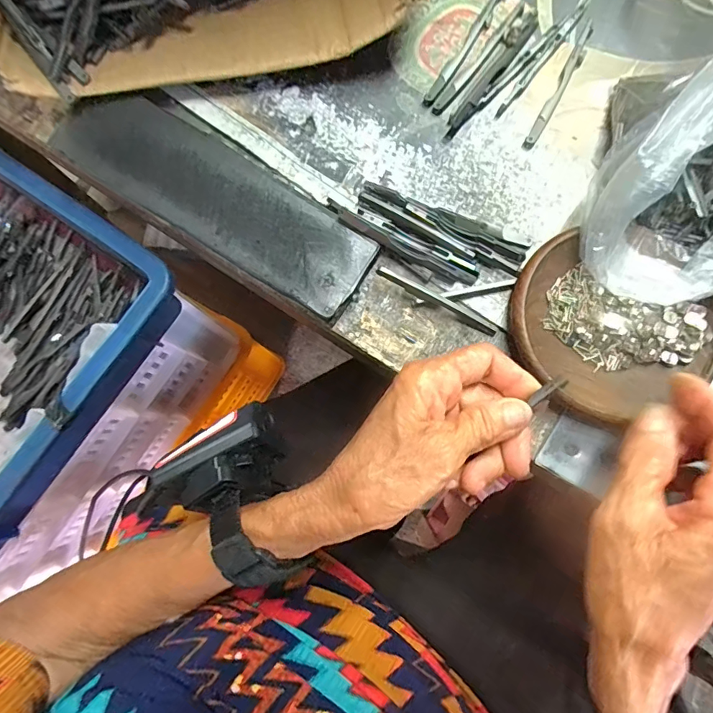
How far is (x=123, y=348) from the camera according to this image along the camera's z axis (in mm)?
322

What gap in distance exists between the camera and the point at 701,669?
681 mm

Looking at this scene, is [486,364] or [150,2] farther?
[150,2]

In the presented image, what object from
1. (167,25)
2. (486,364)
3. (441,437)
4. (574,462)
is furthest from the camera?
(167,25)

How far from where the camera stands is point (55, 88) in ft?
0.906

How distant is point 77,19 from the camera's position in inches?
10.56

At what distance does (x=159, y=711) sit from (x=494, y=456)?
196 millimetres

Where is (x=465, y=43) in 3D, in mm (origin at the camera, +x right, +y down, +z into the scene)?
(73, -209, 308)

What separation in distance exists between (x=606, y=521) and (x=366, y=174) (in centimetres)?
23.4

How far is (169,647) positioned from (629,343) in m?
0.295

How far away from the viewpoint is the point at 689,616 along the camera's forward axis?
0.179m

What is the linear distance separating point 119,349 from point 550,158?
1.026 feet

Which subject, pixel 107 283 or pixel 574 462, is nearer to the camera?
pixel 574 462

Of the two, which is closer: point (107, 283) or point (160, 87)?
point (160, 87)

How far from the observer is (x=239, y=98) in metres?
0.302

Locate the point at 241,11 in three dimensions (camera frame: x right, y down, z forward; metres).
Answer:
(-0.075, -0.227, 0.304)

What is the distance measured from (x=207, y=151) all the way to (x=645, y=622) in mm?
328

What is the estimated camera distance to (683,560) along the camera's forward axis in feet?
0.583

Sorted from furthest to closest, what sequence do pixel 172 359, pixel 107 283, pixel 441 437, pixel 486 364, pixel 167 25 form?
pixel 172 359, pixel 107 283, pixel 167 25, pixel 486 364, pixel 441 437

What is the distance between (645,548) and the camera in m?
0.185

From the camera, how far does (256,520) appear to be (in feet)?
0.736

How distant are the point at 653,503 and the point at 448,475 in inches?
3.28

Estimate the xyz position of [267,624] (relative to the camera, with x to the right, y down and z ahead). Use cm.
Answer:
(-5.2, 15.5, 26.7)
